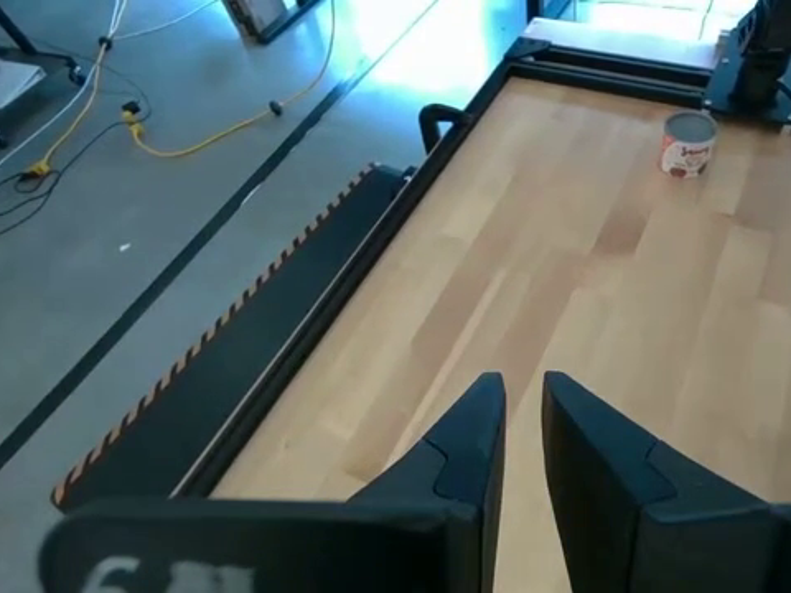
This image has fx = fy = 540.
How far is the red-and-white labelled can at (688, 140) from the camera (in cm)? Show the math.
Physical size ≈ 8.0 cm
Opposite edges: (683, 176), (693, 113)
Size in pixels = √((693 - 683)² + (176 - 113)²) = 64 px
Depth = focal length × physical size / size in pixels = 540 × 8.0 / 64 = 67.5 cm
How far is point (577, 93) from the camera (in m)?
0.827
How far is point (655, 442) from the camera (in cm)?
7.4
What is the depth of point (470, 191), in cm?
73.0
